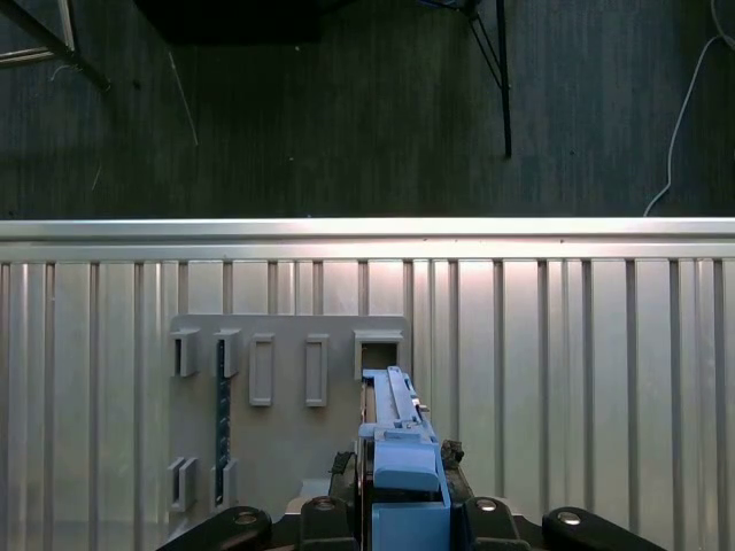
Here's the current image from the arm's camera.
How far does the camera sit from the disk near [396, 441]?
0.136 m.
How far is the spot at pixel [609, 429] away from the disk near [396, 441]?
0.342 m.
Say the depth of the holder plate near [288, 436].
0.387 m.
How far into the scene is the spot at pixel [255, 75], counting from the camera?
1.227 m.
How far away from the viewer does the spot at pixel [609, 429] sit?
0.397 m.
